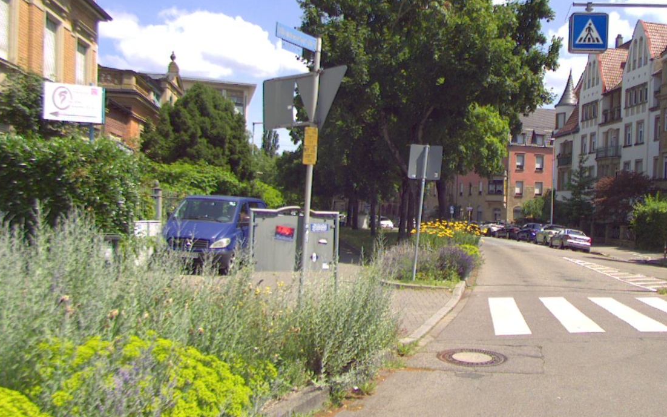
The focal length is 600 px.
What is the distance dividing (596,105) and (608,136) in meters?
4.03

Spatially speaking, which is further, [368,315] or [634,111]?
[634,111]

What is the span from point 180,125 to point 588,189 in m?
37.8

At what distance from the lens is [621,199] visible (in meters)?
41.7

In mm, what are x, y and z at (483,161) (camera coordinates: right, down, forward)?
(8217, -2482, 32034)

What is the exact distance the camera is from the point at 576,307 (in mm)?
9876

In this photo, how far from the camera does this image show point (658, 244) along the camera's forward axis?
32.7 meters

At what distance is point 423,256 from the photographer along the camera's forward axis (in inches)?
541

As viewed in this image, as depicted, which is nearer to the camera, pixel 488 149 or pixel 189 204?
pixel 189 204

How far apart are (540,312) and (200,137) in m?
20.5

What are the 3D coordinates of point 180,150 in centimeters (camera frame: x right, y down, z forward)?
(-645, -239, 2659)

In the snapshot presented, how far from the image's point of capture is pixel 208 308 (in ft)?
18.1

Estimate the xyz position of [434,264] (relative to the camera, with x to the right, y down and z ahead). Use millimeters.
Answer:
(2312, 1237, 13467)

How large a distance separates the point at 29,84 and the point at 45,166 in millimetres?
3143

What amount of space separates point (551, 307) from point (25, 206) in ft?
34.5

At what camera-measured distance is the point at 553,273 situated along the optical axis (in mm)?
16623

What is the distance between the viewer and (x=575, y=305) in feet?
33.1

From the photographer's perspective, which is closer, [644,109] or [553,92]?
[553,92]

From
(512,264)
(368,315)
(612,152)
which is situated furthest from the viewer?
(612,152)

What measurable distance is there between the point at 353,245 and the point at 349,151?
5.41m

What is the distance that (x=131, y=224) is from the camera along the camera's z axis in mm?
14376

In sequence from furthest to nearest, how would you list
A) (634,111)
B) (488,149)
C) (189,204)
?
(634,111), (488,149), (189,204)

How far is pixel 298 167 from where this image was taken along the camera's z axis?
55792 millimetres
